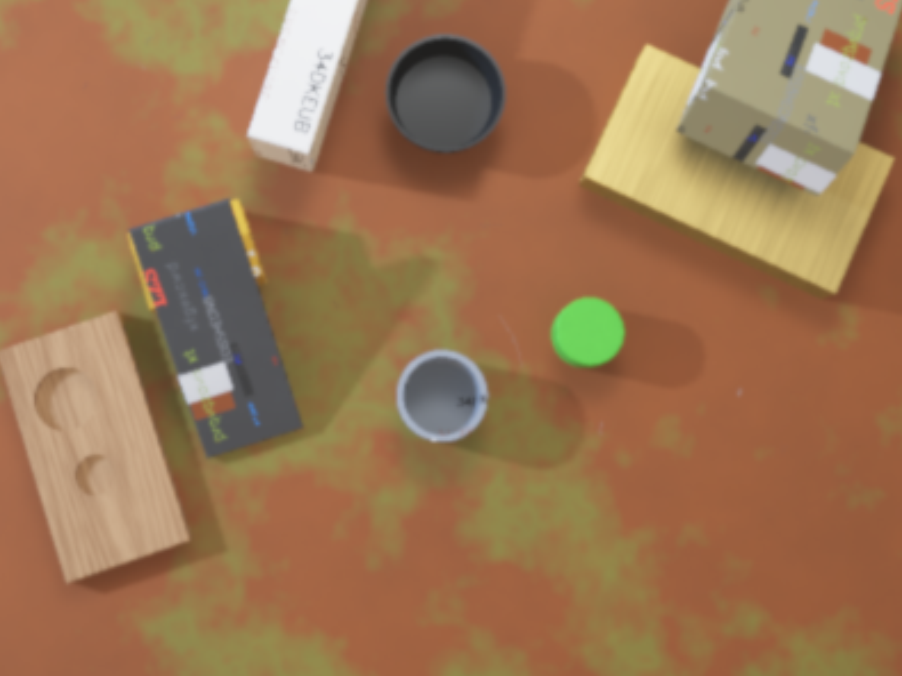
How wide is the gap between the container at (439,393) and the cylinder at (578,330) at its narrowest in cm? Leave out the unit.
3.7
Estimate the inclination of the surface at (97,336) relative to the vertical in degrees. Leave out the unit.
90
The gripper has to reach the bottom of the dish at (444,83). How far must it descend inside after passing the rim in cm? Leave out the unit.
1.7
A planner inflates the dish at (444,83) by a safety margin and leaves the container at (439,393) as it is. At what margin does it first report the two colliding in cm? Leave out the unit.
8.9
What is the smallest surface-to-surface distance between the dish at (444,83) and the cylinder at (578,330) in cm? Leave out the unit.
8.3
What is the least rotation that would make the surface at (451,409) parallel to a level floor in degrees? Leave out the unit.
0
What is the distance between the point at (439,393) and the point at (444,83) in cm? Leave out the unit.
14.3
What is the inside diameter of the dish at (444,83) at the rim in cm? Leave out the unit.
5.1
